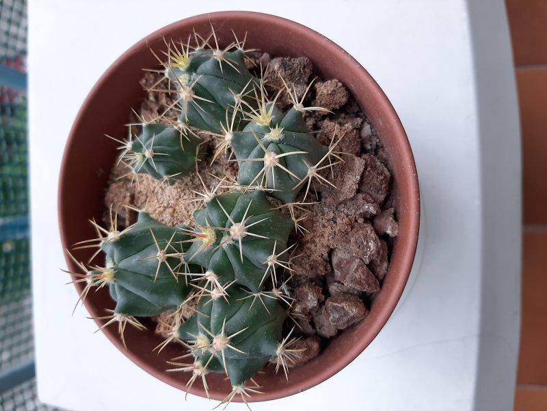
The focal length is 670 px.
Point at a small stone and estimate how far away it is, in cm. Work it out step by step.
Pixel: (344, 181)
Edges: (329, 205), (359, 157)
Size in the image = sqrt((359 - 329)^2 + (205 - 157)^2) = 57 px
Physical size ≈ 1.8 cm
Distance from the camera = focal length * physical size / size in the image = 670 * 1.8 / 57 = 21.2 cm
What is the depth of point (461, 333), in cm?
23.1
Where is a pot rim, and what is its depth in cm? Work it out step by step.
Pixel: (407, 181)
Edges: (199, 16), (336, 370)
Size in the image = sqrt((336 - 199)^2 + (370 - 16)^2) = 380 px
Physical size ≈ 11.5 cm
Distance from the camera = focal length * physical size / size in the image = 670 * 11.5 / 380 = 20.3 cm
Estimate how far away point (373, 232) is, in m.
0.207
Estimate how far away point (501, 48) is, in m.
0.242
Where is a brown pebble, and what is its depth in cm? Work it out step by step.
Pixel: (289, 75)
Edges: (277, 102), (303, 57)
Size in the image = sqrt((303 - 277)^2 + (102 - 57)^2) = 52 px
Physical size ≈ 1.7 cm
Distance from the camera = focal length * physical size / size in the image = 670 * 1.7 / 52 = 21.9 cm
